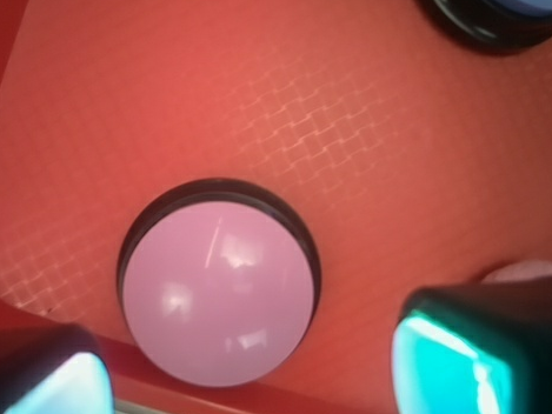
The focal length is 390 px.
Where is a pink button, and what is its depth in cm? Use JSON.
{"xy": [219, 288], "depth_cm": 14.1}
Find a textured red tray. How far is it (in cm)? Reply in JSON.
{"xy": [172, 53], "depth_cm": 16.9}
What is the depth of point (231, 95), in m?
0.172
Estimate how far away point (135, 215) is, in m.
0.171
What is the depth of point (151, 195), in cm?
17.1
